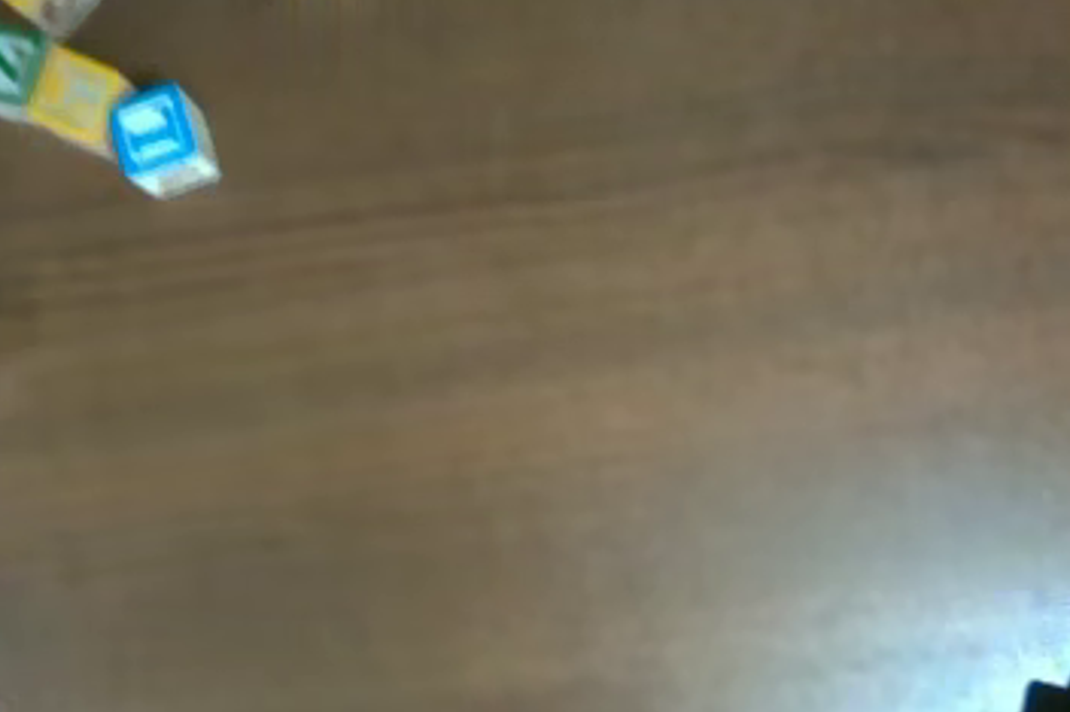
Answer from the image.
Could you estimate how far the yellow-faced cube at <77, 89> is from the camera?
Answer:
The image puts the yellow-faced cube at <77, 89> at a depth of 39 cm.
Exceeds 2 cm in width: the yellow-faced cube at <77, 89>? True or false?
Answer:
true
Any idea how wide the blue-faced cube at <159, 129> is?
Answer:
The true width of the blue-faced cube at <159, 129> is 3 cm.
